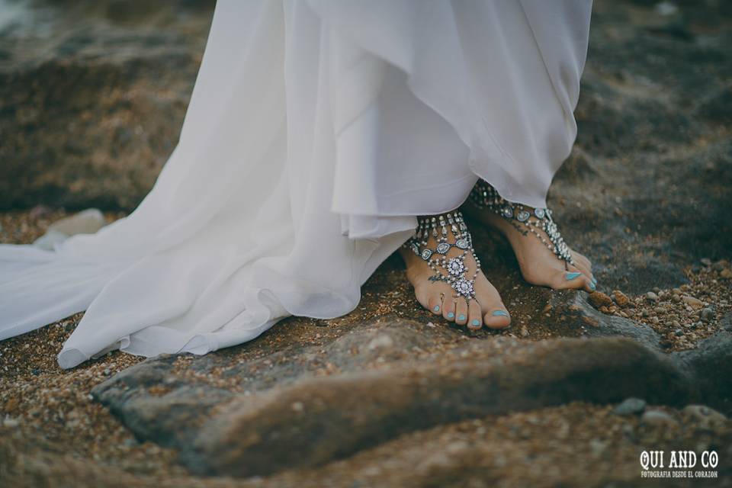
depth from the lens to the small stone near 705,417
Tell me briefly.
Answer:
The small stone near 705,417 sits about 65.5 cm away.
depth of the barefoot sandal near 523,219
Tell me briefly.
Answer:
The barefoot sandal near 523,219 sits about 88.9 cm away.
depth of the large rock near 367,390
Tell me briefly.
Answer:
The large rock near 367,390 sits about 62.8 cm away.
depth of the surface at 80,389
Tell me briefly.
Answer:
The surface at 80,389 sits about 74.3 cm away.
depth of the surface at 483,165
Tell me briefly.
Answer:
The surface at 483,165 sits about 79.4 cm away.
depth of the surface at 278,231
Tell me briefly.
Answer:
The surface at 278,231 sits about 89.3 cm away.
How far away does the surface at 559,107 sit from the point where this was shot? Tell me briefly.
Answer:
I'd say 83.7 cm.
